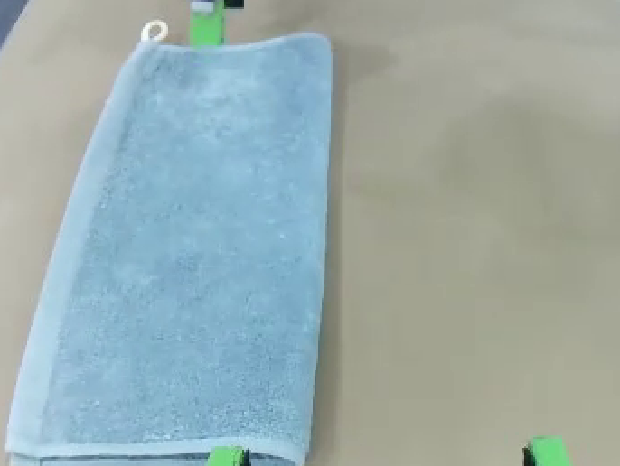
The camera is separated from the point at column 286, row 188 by 43 cm.
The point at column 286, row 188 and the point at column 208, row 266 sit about 8 cm from each other.
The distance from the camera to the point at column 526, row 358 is 34 cm.
